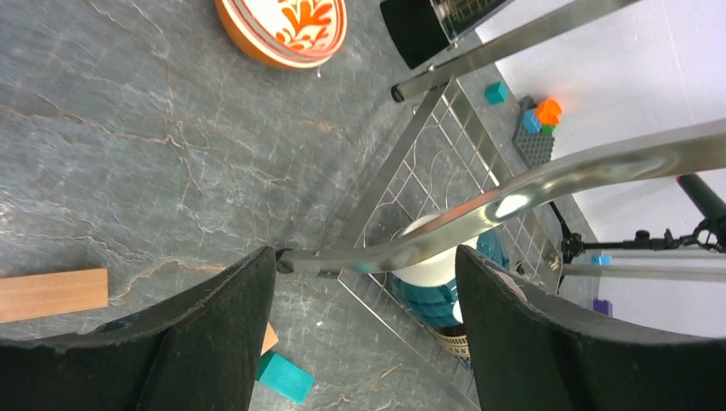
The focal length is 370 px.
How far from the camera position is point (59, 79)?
0.803 feet

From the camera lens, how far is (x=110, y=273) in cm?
25.3

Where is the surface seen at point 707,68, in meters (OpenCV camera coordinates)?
(0.507, -0.208, 0.549)

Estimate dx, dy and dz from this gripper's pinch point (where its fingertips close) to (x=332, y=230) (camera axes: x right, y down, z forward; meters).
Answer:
(-0.035, 0.006, 0.234)

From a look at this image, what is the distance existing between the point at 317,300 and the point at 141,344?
12.24 inches

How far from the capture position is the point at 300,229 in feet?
1.179

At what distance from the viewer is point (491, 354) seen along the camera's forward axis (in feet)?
0.340

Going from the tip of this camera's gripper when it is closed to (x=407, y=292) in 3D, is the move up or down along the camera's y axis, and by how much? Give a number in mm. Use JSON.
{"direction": "down", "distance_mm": 58}

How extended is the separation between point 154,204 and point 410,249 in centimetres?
19.4

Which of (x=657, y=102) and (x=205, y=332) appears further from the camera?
(x=657, y=102)

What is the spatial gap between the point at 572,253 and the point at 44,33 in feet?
2.705

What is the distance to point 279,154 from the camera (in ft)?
1.150

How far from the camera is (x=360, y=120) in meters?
0.425

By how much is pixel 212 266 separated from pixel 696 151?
317 millimetres

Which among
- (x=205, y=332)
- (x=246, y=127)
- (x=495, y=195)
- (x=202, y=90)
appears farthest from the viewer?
(x=246, y=127)

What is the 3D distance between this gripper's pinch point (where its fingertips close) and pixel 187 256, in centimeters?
19.8

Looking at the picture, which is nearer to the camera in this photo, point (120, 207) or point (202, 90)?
point (120, 207)

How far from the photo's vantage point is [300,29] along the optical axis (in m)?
0.344

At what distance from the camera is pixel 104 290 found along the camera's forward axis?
0.231 metres

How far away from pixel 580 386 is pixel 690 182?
0.849 m

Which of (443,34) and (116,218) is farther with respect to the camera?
(443,34)

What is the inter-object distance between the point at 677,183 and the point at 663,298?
0.927 feet

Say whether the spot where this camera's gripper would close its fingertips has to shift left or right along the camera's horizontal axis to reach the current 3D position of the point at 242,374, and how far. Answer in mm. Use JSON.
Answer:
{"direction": "left", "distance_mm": 35}

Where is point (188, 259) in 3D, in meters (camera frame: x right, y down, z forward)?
(-0.141, 0.042, 0.288)

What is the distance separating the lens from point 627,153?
0.584 ft

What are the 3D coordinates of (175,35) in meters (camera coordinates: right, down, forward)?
(-0.157, -0.139, 0.297)

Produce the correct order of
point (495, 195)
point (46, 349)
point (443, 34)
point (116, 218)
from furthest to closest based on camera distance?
point (443, 34) > point (116, 218) > point (495, 195) > point (46, 349)
